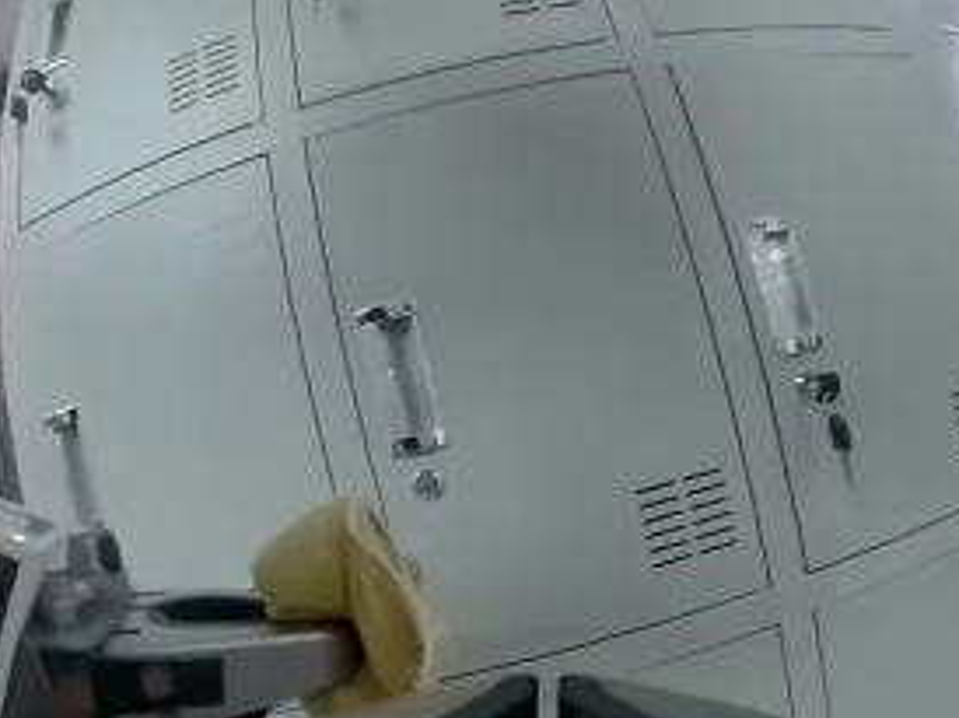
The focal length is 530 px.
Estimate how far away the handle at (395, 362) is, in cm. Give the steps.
Real span ≈ 11.2 cm
Edges: (381, 302), (418, 455)
Apparent span = sqrt((418 - 381)^2 + (455 - 302)^2) = 157 px
Depth = focal length * real span / apparent span = 530 * 11.2 / 157 = 37.8 cm
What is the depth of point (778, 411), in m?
0.379
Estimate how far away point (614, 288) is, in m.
0.371
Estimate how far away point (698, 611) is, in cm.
37.6
